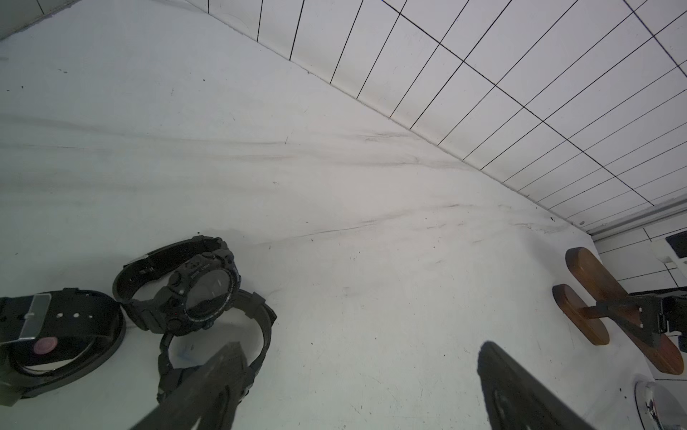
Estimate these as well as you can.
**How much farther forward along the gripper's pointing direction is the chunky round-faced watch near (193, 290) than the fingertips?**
Around 2.3in to go.

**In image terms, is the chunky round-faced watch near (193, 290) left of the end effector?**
Yes.

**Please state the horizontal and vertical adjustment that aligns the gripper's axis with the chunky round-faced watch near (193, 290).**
You'd move 4.2in left and 1.0in down.

